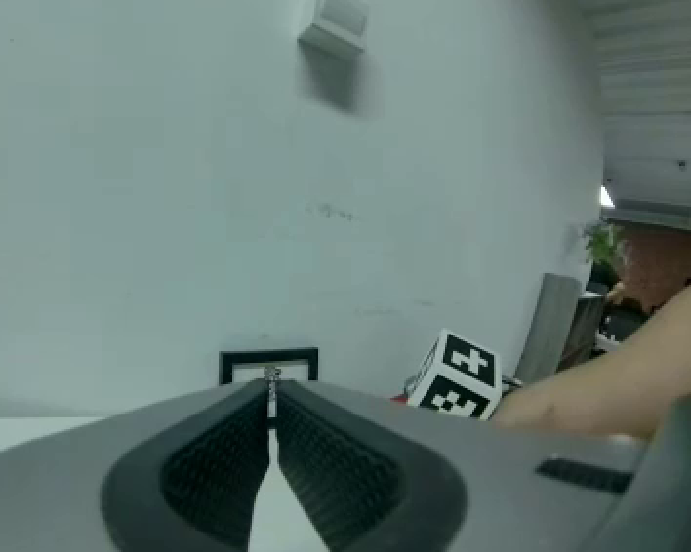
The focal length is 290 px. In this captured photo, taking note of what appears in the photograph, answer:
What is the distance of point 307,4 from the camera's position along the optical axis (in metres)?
0.29

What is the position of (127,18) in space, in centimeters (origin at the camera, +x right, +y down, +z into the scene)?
(-22.3, -28.8, 19.1)

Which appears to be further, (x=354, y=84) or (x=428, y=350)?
(x=428, y=350)

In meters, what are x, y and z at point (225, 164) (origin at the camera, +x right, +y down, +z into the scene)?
(-0.137, -0.132, 0.309)

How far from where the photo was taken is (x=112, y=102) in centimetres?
21.3

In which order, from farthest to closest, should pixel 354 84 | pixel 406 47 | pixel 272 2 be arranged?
pixel 406 47, pixel 354 84, pixel 272 2

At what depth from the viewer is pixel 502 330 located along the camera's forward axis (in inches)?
34.46

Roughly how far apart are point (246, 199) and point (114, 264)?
0.580 ft

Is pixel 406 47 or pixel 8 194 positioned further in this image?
pixel 406 47

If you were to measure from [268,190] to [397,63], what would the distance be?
318 millimetres

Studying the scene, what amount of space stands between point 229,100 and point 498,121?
2.089ft

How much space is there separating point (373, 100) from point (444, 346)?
14.13 inches

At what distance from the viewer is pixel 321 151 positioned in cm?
38.2

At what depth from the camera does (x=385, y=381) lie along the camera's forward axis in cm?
58.7

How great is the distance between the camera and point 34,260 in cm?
20.2

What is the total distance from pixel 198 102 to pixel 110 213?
0.540ft

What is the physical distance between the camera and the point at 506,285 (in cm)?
82.0

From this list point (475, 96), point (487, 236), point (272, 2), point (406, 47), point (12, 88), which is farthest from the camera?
point (487, 236)

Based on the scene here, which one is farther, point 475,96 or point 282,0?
point 475,96

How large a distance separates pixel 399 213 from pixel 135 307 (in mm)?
418

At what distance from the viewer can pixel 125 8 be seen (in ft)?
0.61

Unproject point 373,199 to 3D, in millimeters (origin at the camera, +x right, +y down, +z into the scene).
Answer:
(46, -117, 457)

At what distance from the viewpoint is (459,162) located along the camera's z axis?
0.57 meters
